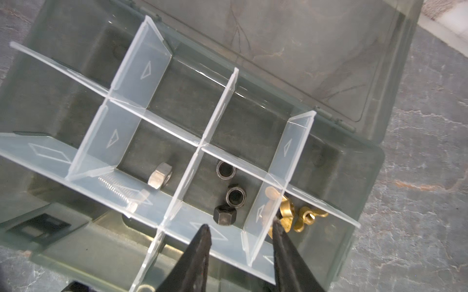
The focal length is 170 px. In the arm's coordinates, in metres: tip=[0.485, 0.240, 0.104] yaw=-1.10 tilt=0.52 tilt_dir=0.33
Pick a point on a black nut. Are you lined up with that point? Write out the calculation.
Black nut: at (225, 214)
Where the gripper would land: (235, 198)
Gap right in the image ≈ -0.011 m
Gap up in the image ≈ -0.011 m
Image right, in the arm's axes = (cos(yaw), sin(yaw)) = (cos(-1.10), sin(-1.10)) = (0.454, -0.891)
Image up, in the arm's axes = (-sin(yaw), cos(yaw)) = (0.891, 0.454)
Move = gap right * image right + gap up * image up = -0.011 * (0.454, -0.891) + (-0.011) * (0.891, 0.454) = (-0.015, 0.005) m
Target = tip + move = (0.485, 0.240) + (-0.015, 0.005) = (0.470, 0.245) m
Distance to move = sqrt((-0.015)^2 + 0.005^2) = 0.016 m
Lined up (within 0.02 m)? 0.016 < 0.02, so yes
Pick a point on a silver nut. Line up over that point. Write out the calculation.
Silver nut: at (161, 174)
Where the gripper would land: (235, 198)
Gap right in the image ≈ -0.070 m
Gap up in the image ≈ 0.026 m
Image right, in the arm's axes = (cos(yaw), sin(yaw)) = (cos(-1.10), sin(-1.10)) = (0.454, -0.891)
Image up, in the arm's axes = (-sin(yaw), cos(yaw)) = (0.891, 0.454)
Move = gap right * image right + gap up * image up = -0.070 * (0.454, -0.891) + 0.026 * (0.891, 0.454) = (-0.009, 0.074) m
Target = tip + move = (0.485, 0.240) + (-0.009, 0.074) = (0.476, 0.314) m
Distance to move = sqrt((-0.009)^2 + 0.074^2) = 0.075 m
Lined up before moving (within 0.02 m)? 0.075 >= 0.02, so no
